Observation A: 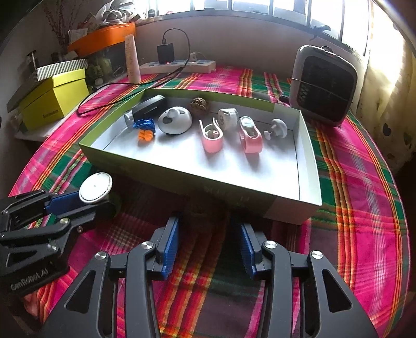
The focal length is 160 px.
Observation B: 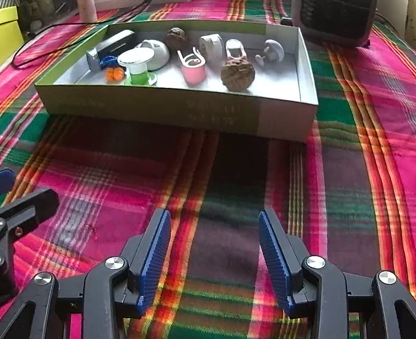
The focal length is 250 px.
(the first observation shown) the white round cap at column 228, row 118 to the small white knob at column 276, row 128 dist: 6 centimeters
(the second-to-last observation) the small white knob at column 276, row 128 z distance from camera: 18 centimeters
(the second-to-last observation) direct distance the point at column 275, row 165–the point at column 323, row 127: 16 centimeters
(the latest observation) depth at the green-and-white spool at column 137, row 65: 20 centimeters
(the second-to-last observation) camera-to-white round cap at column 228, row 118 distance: 18 centimeters
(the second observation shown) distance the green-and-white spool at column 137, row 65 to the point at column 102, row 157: 9 centimeters
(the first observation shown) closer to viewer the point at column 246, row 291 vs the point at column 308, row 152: The point at column 246, row 291
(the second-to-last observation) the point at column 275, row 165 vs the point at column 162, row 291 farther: The point at column 275, row 165
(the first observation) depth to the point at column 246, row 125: 17 centimeters
